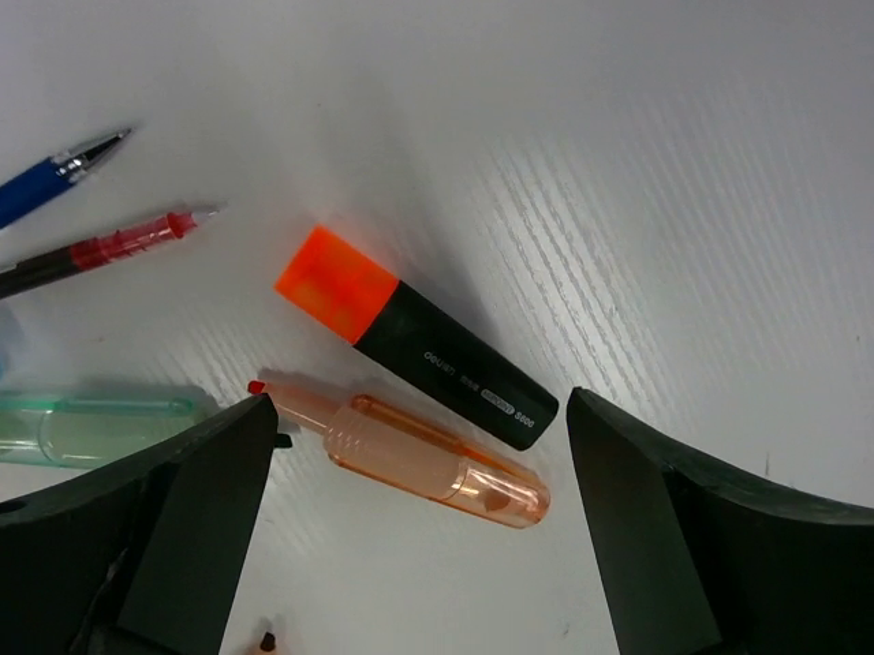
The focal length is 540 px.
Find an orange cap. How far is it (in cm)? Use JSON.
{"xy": [342, 287], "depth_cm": 17.2}
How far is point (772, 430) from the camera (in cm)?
20.8
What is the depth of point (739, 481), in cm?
8.3
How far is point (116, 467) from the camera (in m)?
0.093
